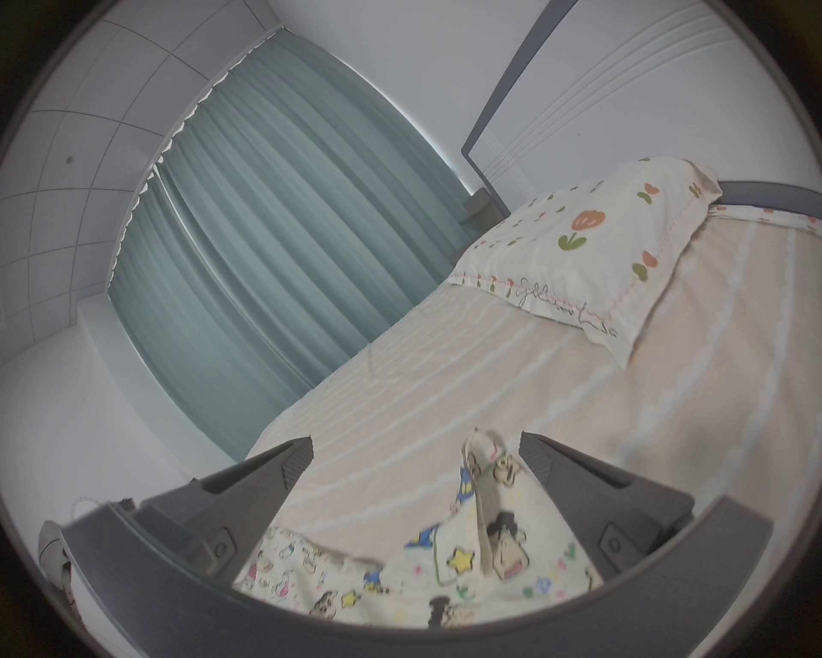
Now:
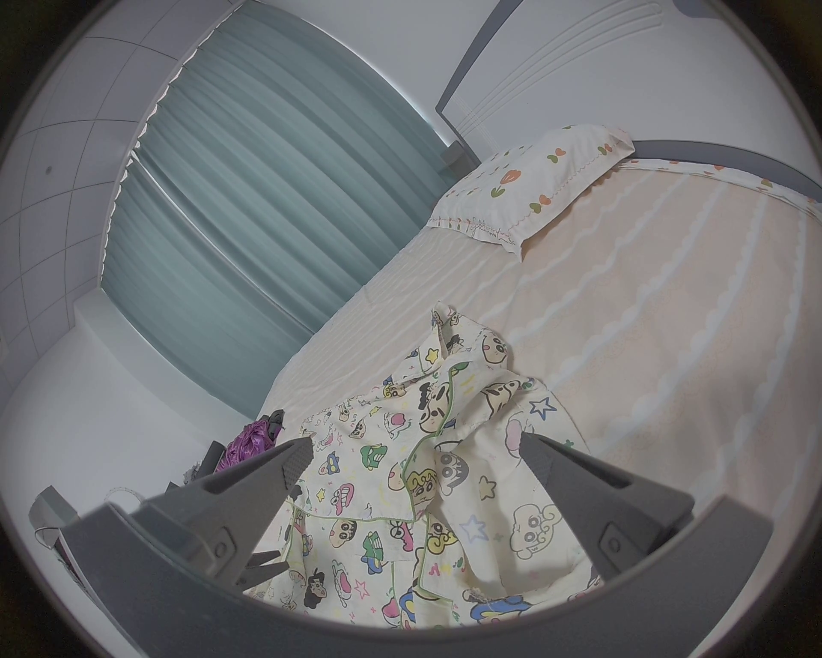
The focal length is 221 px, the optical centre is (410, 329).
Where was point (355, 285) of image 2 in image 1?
[363, 341]
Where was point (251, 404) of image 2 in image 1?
[238, 448]
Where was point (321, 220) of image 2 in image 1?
[331, 265]
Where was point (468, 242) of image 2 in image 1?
[512, 313]
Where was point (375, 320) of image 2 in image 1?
[374, 406]
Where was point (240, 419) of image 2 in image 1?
[226, 460]
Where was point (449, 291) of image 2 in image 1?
[490, 397]
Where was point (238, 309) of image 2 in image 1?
[234, 348]
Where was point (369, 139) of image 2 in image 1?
[389, 183]
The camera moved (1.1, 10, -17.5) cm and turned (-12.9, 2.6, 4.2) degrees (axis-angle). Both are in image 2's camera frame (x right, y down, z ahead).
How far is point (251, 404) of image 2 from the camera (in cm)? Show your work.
Same point in image 1: (238, 448)
Lens distortion: too large to triangulate
Depth by eye: about 211.1 cm
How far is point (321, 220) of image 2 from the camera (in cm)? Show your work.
Same point in image 1: (331, 265)
Lens distortion: too large to triangulate
Depth by eye: about 133.0 cm
